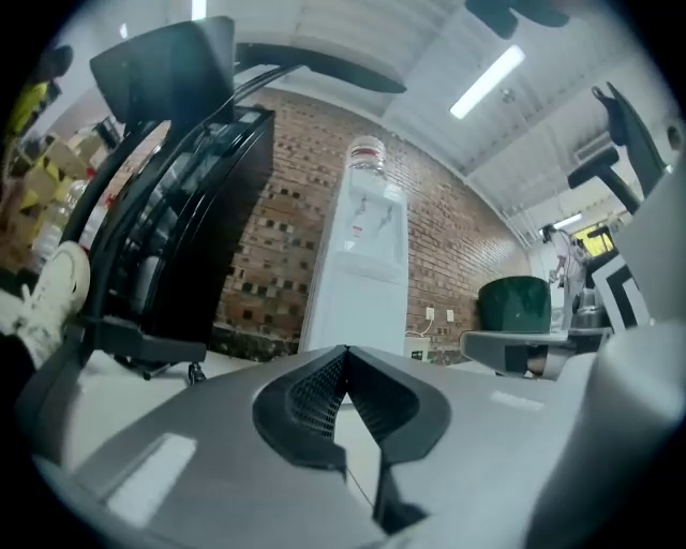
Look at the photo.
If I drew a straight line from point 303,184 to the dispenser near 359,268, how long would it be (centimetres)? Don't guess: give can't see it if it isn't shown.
75.7
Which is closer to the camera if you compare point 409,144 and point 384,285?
point 384,285
